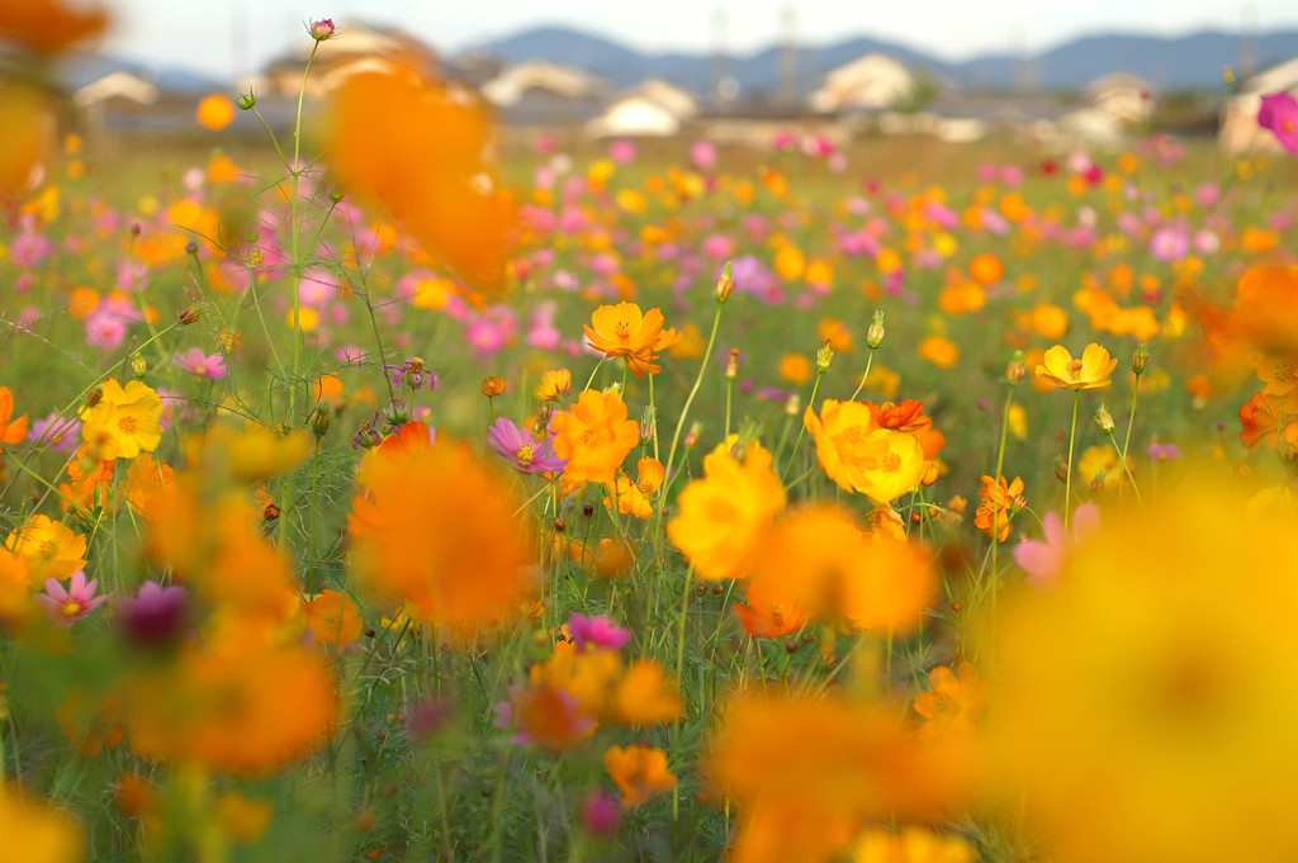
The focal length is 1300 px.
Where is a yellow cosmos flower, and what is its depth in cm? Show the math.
Location: (726, 513)
Edge pixels: (696, 572), (761, 446)
Size in pixels = sqrt((761 - 696)**2 + (572 - 446)**2) = 142 px
True size ~ 4.7 cm
Depth = focal length * true size / size in pixels = 1300 * 4.7 / 142 = 43.0 cm
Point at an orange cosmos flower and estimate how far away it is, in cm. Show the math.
Location: (424, 164)
Edge pixels: (356, 72), (503, 285)
Size in pixels = sqrt((503 - 356)**2 + (285 - 72)**2) = 259 px
True size ~ 6.6 cm
Depth = focal length * true size / size in pixels = 1300 * 6.6 / 259 = 33.1 cm
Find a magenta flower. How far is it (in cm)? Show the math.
Location: (1055, 546)
Edge pixels: (1026, 581), (1094, 505)
Size in pixels = sqrt((1094 - 1026)**2 + (581 - 505)**2) = 102 px
True size ~ 3.9 cm
Depth = focal length * true size / size in pixels = 1300 * 3.9 / 102 = 49.7 cm
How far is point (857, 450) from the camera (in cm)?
49.5
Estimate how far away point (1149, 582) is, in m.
0.278
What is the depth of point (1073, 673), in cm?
28.0
